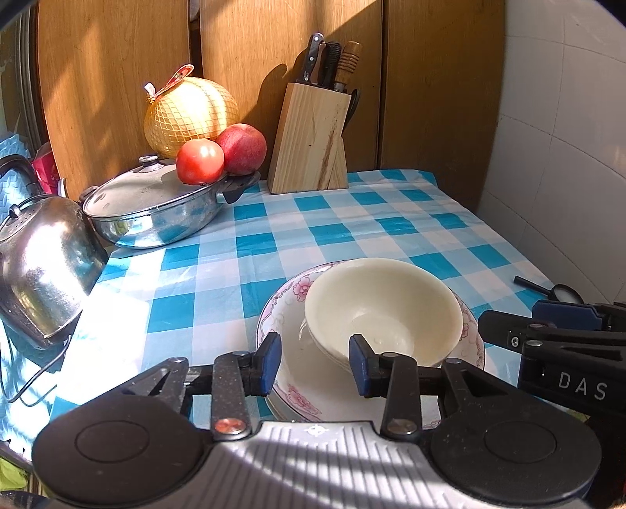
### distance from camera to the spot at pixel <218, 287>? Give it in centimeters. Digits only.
32.9

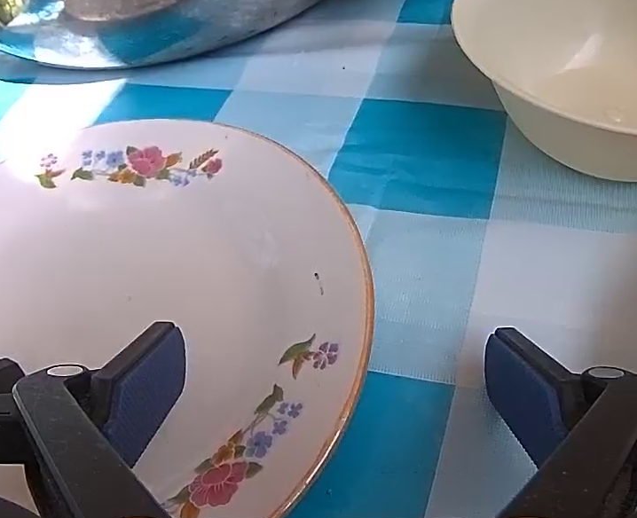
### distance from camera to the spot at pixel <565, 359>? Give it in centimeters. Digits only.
16.3

